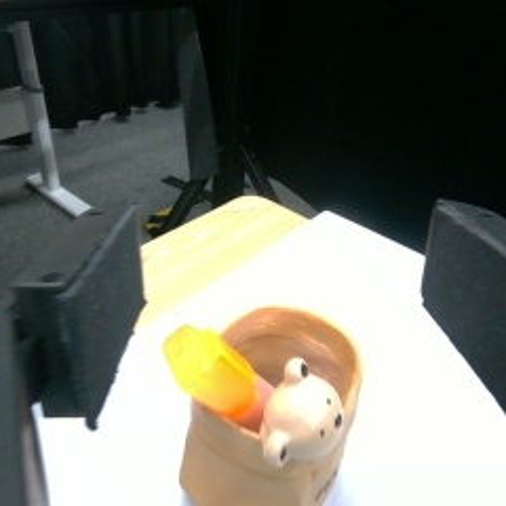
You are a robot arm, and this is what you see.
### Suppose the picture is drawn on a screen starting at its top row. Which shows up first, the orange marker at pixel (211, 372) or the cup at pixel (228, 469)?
the orange marker

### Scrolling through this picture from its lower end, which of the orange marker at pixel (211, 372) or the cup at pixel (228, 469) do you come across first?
the cup

